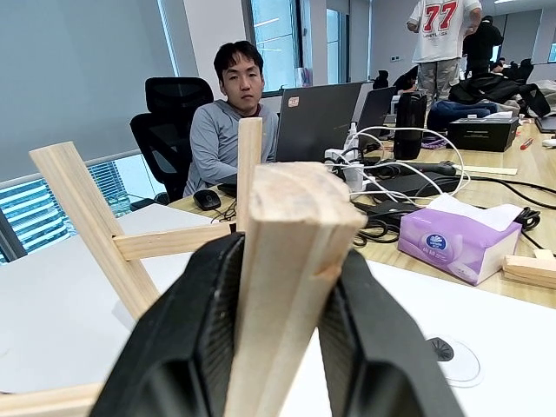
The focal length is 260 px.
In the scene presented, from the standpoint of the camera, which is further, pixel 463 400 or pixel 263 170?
pixel 463 400

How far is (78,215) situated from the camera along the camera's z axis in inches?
6.84

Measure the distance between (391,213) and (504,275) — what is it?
0.624ft

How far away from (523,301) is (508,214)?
0.125 metres

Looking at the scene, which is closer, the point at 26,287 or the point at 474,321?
the point at 474,321

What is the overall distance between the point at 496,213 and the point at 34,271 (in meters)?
0.725

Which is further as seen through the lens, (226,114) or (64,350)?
(226,114)

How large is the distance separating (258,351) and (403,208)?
484 millimetres

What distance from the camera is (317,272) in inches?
2.61

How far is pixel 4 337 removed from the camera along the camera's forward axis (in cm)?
32.3

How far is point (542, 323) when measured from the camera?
9.62 inches

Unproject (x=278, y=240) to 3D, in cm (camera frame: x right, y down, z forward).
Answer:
(0.0, 0.4, 6.2)

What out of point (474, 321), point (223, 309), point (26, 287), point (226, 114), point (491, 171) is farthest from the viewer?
point (226, 114)

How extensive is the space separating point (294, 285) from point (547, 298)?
1.229 feet

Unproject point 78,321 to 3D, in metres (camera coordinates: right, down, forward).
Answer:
(-0.252, 0.124, 0.332)

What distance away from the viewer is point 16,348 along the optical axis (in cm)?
30.5

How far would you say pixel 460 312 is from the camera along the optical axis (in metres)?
0.270

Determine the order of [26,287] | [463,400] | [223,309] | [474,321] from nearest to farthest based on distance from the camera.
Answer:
[223,309] < [463,400] < [474,321] < [26,287]

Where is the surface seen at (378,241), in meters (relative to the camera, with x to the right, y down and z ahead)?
(0.175, 0.032, 0.459)

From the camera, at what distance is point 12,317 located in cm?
35.6

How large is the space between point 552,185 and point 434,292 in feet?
1.659

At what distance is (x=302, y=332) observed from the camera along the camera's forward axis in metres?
0.077

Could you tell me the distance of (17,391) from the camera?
0.255m
